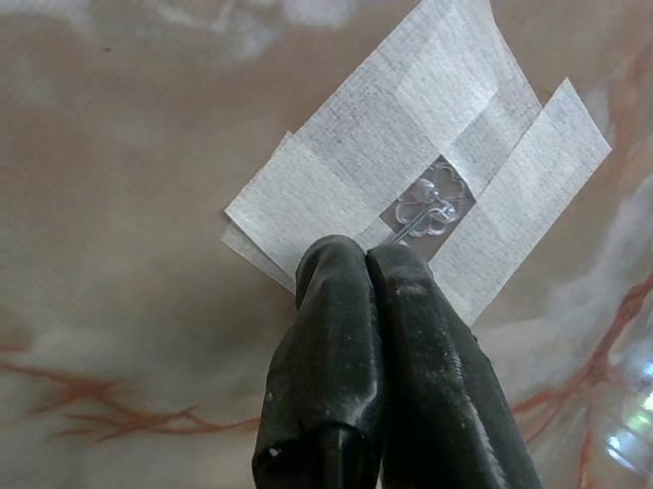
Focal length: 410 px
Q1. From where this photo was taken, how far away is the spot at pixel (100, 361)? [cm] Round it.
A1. roughly 11 centimetres

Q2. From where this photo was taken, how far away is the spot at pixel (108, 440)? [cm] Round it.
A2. roughly 12 centimetres

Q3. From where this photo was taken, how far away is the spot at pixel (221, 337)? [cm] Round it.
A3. roughly 12 centimetres

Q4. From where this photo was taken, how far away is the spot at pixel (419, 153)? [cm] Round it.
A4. roughly 12 centimetres

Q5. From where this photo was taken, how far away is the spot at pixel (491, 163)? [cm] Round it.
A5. roughly 13 centimetres

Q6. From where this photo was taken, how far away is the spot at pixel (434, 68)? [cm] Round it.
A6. roughly 11 centimetres

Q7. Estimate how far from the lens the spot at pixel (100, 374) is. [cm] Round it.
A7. roughly 11 centimetres

